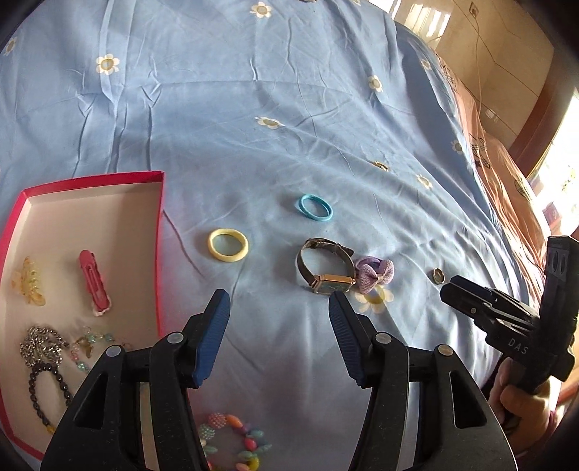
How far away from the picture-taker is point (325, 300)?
197 millimetres

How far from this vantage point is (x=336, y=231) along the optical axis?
0.247 meters

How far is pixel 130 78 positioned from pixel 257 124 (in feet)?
0.833

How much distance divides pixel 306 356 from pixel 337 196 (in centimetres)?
19.4

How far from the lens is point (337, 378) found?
0.494 ft

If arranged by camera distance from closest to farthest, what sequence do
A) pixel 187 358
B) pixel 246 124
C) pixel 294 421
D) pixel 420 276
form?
pixel 187 358 → pixel 294 421 → pixel 420 276 → pixel 246 124

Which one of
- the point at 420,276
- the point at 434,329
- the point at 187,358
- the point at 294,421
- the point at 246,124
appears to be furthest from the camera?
the point at 246,124

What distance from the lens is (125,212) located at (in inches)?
7.53

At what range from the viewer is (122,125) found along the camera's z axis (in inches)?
10.65

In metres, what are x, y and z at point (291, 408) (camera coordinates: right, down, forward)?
(0.010, 0.127, 0.132)

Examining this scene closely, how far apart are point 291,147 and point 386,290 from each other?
0.236 m

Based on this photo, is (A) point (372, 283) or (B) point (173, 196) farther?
(B) point (173, 196)

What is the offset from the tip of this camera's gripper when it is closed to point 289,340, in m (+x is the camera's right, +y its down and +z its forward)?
(0.009, 0.047, 0.035)

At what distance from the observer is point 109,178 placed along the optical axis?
0.595ft

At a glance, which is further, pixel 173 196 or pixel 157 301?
pixel 173 196

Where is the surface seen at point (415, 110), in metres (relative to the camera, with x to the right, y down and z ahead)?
(0.409, -0.380, 0.493)

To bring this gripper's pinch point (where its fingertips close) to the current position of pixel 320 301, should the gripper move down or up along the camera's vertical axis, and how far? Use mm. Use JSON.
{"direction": "down", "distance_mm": 23}

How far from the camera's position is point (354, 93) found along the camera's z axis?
431 millimetres

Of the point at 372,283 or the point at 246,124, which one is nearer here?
the point at 372,283

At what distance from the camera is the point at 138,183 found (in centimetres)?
20.1

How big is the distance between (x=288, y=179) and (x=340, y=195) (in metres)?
0.071

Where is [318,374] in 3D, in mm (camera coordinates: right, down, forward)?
(32, 108, 152)

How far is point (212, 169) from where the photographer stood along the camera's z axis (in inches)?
10.11

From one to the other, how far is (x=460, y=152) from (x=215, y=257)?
706 mm

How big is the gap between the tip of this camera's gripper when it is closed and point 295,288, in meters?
0.070

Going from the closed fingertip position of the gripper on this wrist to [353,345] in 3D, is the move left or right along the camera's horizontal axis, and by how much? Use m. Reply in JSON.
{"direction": "right", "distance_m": 0.029}

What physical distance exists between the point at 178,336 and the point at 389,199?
0.313 meters
